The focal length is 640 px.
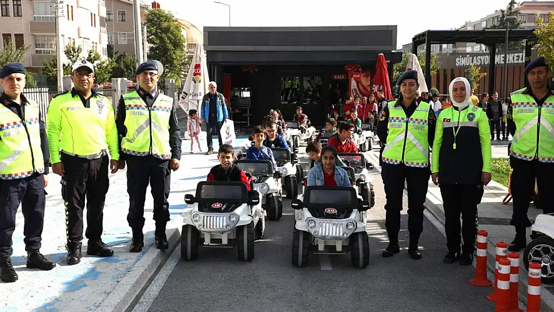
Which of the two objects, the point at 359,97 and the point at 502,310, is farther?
the point at 359,97

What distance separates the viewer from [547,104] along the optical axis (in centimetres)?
693

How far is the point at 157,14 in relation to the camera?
2693 inches

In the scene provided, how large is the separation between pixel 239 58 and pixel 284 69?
116 inches

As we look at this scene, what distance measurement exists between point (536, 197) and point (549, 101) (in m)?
3.26

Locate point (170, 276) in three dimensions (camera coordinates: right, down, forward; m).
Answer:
(-1.11, 1.26, 6.70)

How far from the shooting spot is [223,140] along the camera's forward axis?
16.8 m

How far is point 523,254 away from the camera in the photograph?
23.0ft

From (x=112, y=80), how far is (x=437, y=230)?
21.0m

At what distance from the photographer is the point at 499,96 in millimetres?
53330

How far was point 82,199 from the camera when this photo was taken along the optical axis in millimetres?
6837

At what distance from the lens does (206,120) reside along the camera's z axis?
58.0 feet

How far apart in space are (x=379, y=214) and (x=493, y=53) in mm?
18954

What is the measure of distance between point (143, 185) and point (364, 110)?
15235mm

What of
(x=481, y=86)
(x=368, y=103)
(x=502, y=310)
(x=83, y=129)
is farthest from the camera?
(x=481, y=86)

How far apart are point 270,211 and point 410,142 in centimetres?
302

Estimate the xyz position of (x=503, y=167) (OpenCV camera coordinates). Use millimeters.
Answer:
(5404, 283, 15172)

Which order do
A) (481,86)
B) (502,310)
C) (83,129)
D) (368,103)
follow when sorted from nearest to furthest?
(502,310) → (83,129) → (368,103) → (481,86)

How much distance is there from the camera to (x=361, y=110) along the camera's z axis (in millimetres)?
21726

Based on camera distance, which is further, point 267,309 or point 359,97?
point 359,97

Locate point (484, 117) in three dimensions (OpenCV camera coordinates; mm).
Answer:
(2257, -414, 6916)

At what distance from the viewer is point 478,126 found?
6.85 m
